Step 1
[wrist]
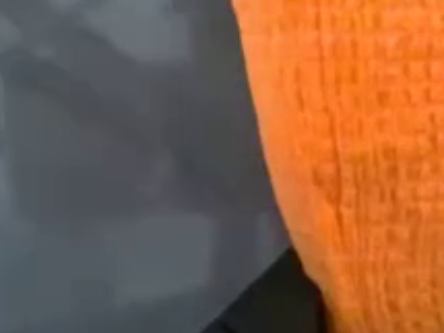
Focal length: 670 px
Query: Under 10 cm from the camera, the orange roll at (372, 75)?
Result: Yes
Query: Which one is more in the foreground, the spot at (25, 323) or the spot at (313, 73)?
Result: In the comparison between the spot at (25, 323) and the spot at (313, 73), the closer to the camera is the spot at (313, 73).
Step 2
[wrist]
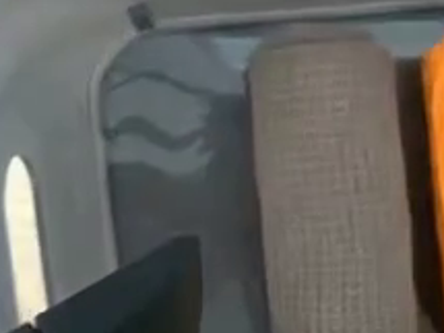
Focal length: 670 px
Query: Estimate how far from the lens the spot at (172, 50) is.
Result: The depth at the spot at (172, 50) is 19.7 cm.
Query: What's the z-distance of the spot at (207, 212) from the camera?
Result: Looking through the camera, the spot at (207, 212) is about 19.9 cm away.
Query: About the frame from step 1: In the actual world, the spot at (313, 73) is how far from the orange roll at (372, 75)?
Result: The estimated distance from the orange roll at (372, 75) to the spot at (313, 73) is 0.7 cm.
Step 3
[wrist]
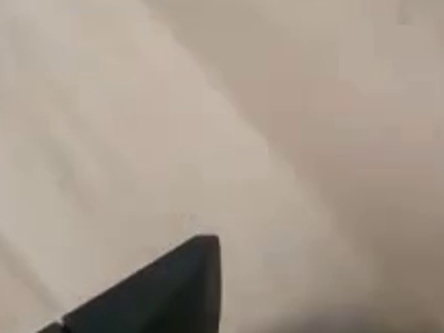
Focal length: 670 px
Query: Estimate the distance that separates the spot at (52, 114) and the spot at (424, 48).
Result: The 3D distance between the spot at (52, 114) and the spot at (424, 48) comes to 13.5 cm.
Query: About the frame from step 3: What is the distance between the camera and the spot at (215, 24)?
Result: The camera sees the spot at (215, 24) at a depth of 24.4 cm.
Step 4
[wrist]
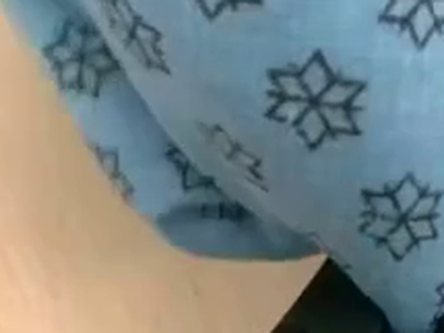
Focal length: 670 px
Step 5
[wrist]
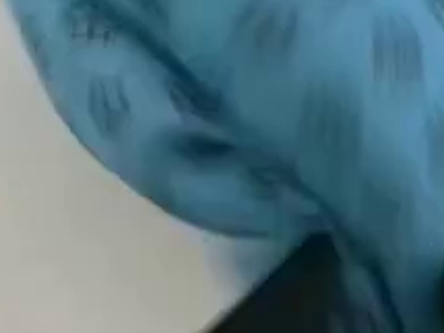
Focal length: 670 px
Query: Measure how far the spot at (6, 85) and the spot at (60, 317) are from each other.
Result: Straight-line distance, the spot at (6, 85) to the spot at (60, 317): 11.1 cm.
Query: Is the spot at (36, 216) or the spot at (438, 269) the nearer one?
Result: Between the spot at (36, 216) and the spot at (438, 269), the one more in the foreground is the spot at (438, 269).
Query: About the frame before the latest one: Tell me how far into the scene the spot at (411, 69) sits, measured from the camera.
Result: In camera coordinates, the spot at (411, 69) has a depth of 7.1 cm.
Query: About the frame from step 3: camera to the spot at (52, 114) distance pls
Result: The depth at the spot at (52, 114) is 25.2 cm.
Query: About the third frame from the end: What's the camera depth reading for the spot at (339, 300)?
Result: The depth at the spot at (339, 300) is 23.2 cm.
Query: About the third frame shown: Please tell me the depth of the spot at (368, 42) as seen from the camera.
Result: The camera is separated from the spot at (368, 42) by 23.4 cm.
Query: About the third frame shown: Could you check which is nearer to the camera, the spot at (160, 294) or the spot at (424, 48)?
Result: Out of the spot at (160, 294) and the spot at (424, 48), closest to the camera is the spot at (160, 294).
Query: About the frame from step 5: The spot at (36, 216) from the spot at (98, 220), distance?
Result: The direct distance between the spot at (36, 216) and the spot at (98, 220) works out to 2.8 cm.
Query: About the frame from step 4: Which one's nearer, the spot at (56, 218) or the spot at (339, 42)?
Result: Comparing the spot at (56, 218) with the spot at (339, 42), the nearer to the camera is the spot at (339, 42).
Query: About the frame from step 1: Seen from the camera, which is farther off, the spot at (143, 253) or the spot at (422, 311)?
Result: Between the spot at (143, 253) and the spot at (422, 311), the object deeper in the scene is the spot at (143, 253).
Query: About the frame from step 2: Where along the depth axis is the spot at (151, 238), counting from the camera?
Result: Seen from the camera, the spot at (151, 238) lies at a depth of 20.0 cm.
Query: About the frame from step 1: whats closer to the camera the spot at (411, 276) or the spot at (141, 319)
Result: Depth-wise, of the spot at (411, 276) and the spot at (141, 319), the nearer is the spot at (411, 276).
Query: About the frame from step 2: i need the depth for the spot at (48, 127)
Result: From where the picture was taken, the spot at (48, 127) is about 19.6 cm away.
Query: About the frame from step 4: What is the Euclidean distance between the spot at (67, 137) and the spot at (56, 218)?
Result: The 3D distance between the spot at (67, 137) and the spot at (56, 218) comes to 1.9 cm.
